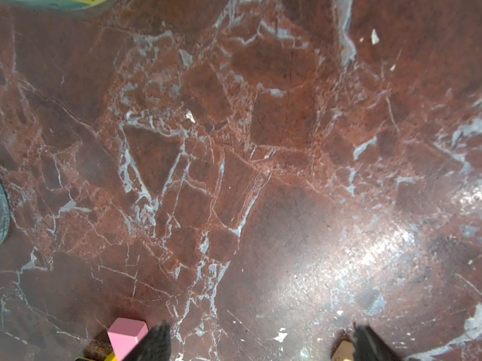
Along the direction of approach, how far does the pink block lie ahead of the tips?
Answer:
89 millimeters forward.
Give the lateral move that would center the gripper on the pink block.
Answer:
119 millimeters left to line up with the pink block.
